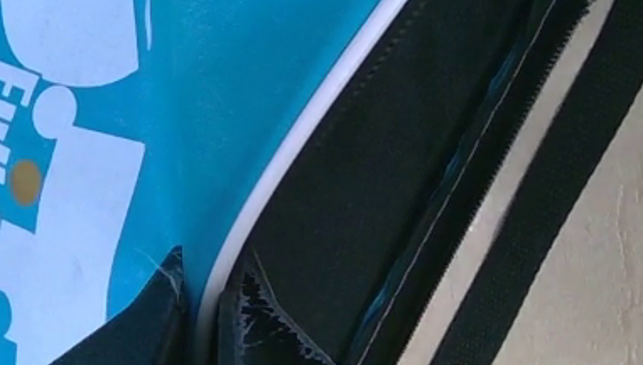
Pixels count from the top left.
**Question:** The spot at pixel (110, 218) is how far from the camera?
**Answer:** The depth is 19.6 centimeters.

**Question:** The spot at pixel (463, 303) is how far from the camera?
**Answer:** The depth is 24.1 centimeters.

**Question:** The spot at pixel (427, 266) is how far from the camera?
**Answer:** The depth is 22.4 centimeters.

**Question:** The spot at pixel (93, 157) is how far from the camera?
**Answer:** The depth is 19.4 centimeters.

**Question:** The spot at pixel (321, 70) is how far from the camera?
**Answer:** The depth is 13.7 centimeters.

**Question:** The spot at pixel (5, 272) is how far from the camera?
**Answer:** The depth is 20.2 centimeters.

